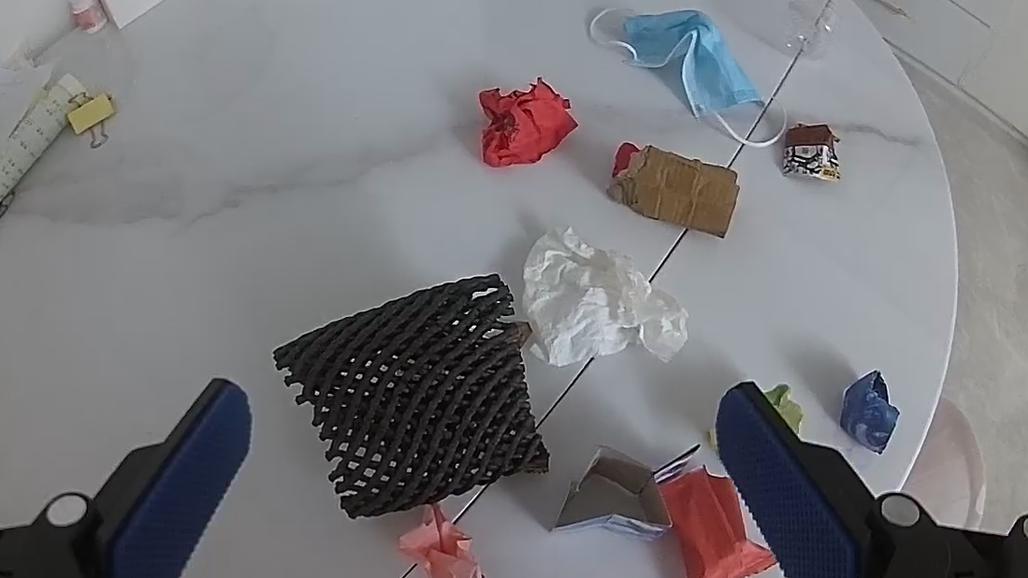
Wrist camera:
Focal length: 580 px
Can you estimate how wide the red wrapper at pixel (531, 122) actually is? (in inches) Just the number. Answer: 2.8
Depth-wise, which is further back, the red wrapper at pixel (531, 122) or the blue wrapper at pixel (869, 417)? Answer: red wrapper
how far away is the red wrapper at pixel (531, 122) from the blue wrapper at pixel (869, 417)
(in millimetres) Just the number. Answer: 324
